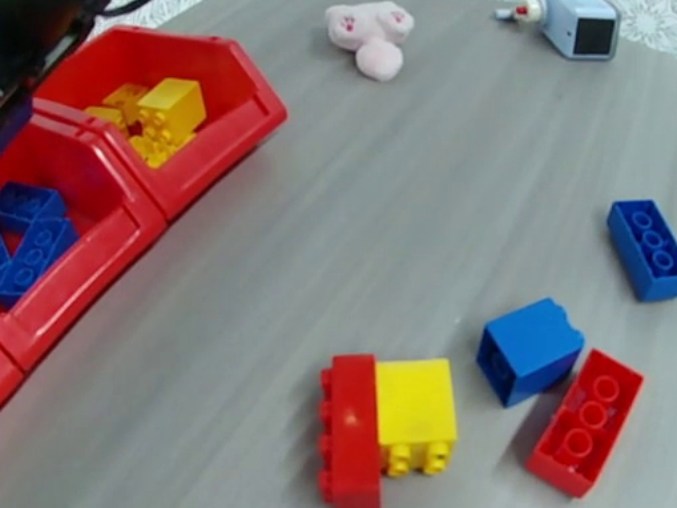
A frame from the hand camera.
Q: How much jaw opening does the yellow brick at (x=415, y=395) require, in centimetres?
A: 3.2cm or so.
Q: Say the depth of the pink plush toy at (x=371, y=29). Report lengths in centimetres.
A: The depth is 43.7cm.
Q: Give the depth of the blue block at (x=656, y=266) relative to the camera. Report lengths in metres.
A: It's about 0.273m away.
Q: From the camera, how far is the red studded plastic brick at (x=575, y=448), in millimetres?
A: About 223mm from the camera.
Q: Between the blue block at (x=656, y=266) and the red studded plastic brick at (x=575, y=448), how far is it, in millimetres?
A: My estimate is 123mm.
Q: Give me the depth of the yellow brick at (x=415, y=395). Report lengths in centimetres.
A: 22.9cm from the camera.
